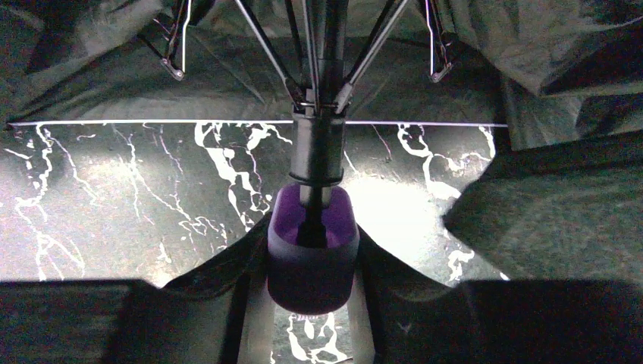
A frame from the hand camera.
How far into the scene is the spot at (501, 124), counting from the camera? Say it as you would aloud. twenty-four centimetres
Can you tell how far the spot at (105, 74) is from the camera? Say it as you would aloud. twenty-three centimetres
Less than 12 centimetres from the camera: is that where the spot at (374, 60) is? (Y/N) N
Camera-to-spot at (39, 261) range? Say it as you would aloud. twenty-five centimetres
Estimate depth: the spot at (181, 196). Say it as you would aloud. twenty-four centimetres
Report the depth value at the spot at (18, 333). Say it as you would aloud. three centimetres
